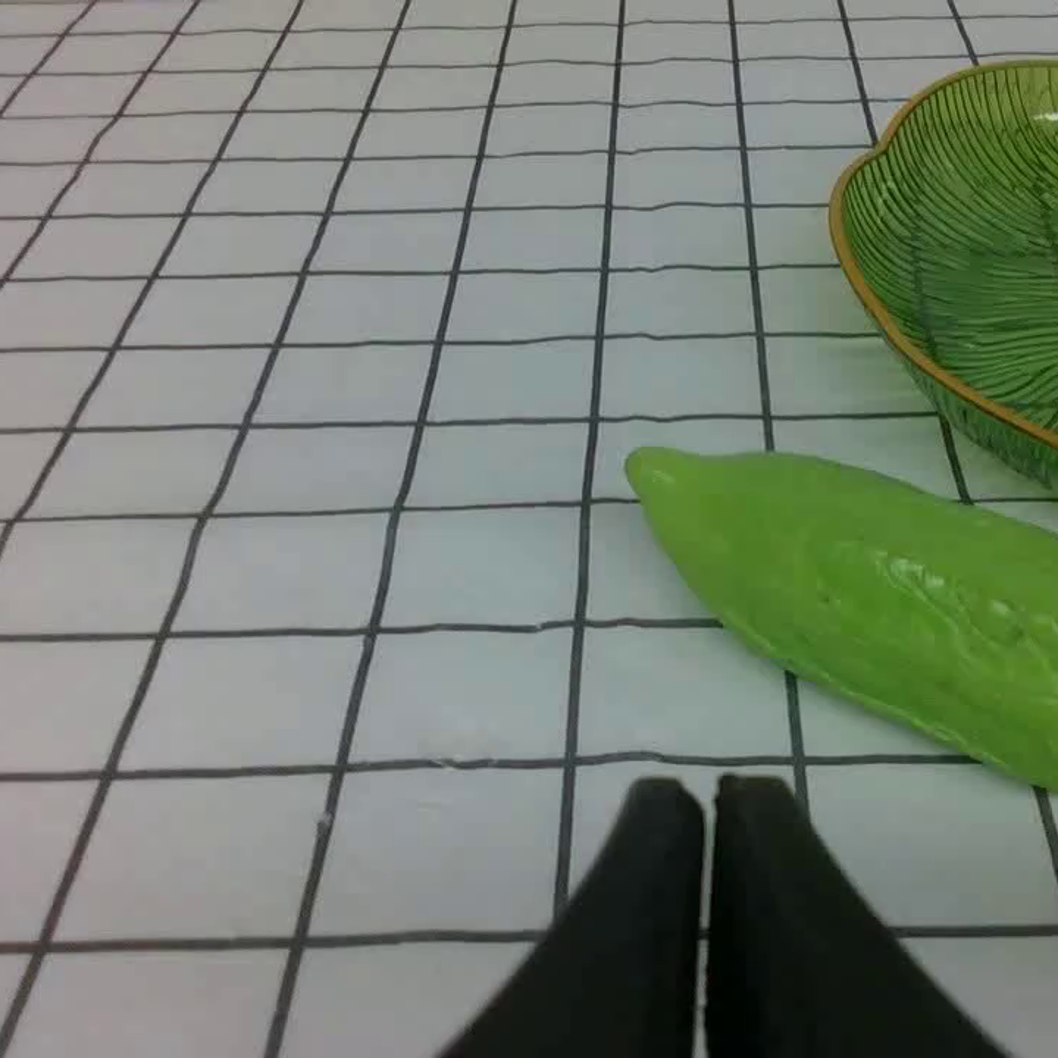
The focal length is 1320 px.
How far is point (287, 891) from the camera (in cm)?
25.0
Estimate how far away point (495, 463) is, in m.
0.35
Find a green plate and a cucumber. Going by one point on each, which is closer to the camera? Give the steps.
Green plate: pixel (910, 265), depth ≈ 39.1 cm
Cucumber: pixel (941, 623), depth ≈ 24.9 cm
Depths: 24.9 < 39.1
Closer to the camera: cucumber
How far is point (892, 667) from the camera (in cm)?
25.5
